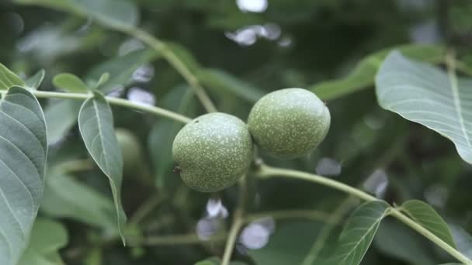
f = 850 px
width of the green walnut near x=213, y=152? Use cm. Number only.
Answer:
4
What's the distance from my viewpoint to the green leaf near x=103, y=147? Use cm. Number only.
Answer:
44
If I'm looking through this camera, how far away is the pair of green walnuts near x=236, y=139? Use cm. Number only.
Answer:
44
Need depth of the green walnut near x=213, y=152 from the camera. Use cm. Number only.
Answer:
44
